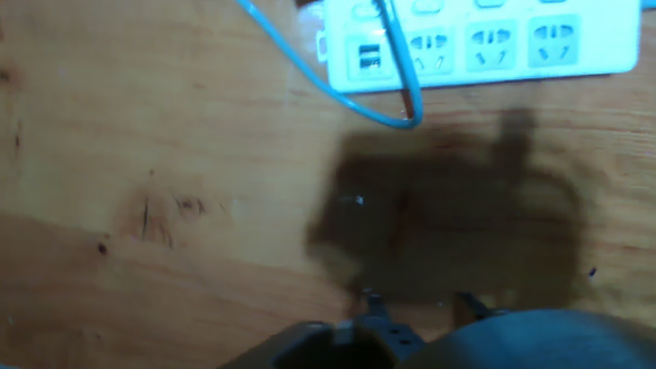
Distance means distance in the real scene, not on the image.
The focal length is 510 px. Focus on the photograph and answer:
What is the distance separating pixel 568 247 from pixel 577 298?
4.7 cm

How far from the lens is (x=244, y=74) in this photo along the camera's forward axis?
406mm

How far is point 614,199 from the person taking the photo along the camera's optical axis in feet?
1.333

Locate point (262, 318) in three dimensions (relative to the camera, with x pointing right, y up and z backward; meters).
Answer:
(-0.058, -0.120, -0.459)

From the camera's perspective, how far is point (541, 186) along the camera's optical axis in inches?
16.08

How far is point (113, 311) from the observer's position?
0.470m

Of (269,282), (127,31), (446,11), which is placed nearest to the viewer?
(446,11)

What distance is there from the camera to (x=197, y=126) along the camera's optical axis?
0.420 meters

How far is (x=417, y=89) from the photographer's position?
1.132ft

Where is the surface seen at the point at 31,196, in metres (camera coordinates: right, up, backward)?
(-0.258, -0.010, -0.448)

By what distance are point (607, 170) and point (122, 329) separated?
439 mm

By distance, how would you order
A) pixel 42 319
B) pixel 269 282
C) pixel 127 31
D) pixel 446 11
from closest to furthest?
pixel 446 11 → pixel 127 31 → pixel 269 282 → pixel 42 319

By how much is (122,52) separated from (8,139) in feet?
0.424

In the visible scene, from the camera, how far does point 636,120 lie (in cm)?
39.1

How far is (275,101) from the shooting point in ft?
1.344

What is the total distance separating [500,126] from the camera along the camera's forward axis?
400 mm

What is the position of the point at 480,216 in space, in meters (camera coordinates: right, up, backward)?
(0.125, -0.026, -0.418)

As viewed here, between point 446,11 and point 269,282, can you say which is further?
point 269,282

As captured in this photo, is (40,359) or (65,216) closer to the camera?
(65,216)

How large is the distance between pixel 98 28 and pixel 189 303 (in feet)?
0.797

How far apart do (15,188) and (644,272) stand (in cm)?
53.5

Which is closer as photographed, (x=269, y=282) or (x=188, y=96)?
(x=188, y=96)

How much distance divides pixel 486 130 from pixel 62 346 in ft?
1.409
